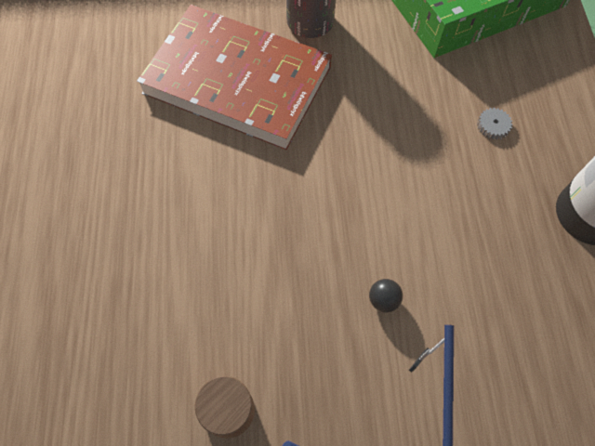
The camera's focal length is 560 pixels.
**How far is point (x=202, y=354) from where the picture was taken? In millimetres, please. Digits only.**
625

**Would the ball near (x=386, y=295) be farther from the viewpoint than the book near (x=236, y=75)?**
no

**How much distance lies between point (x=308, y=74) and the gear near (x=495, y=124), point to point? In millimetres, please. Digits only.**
257

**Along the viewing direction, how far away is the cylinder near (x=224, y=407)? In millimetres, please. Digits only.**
552

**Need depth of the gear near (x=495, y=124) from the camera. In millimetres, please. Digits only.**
741

